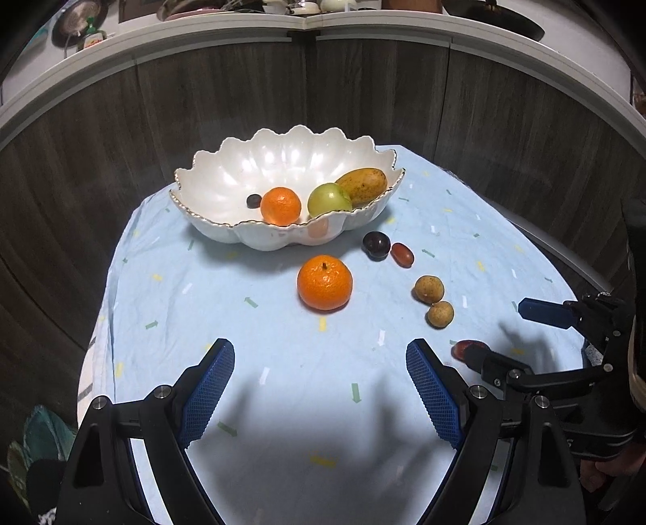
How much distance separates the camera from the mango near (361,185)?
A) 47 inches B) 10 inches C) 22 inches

B

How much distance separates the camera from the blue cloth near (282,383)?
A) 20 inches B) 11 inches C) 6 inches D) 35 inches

C

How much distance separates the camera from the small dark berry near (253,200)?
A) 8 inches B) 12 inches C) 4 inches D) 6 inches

B

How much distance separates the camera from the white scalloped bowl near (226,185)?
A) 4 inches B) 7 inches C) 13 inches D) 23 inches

C

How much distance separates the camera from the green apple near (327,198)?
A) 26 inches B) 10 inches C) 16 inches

B

